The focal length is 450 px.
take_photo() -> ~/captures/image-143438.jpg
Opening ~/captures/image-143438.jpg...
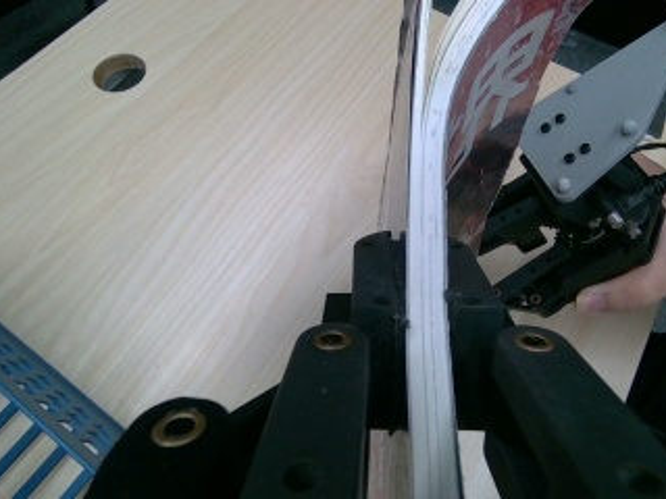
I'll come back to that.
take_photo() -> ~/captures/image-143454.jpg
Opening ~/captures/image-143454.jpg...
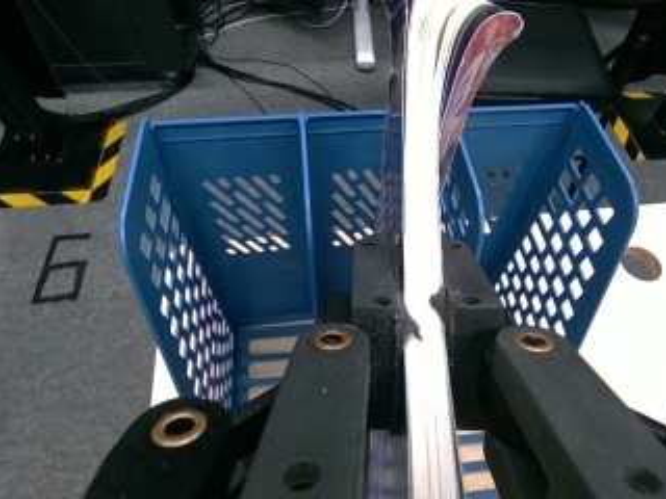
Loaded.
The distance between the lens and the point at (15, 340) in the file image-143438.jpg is 33.8 centimeters.
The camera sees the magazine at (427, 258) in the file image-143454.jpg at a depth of 8.8 centimeters.
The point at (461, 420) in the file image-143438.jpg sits 8.1 centimeters from the camera.
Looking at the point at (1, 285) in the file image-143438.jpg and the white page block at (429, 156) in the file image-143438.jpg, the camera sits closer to the white page block at (429, 156) in the file image-143438.jpg.
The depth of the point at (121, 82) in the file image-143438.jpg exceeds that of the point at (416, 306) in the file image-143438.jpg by 38.5 centimeters.
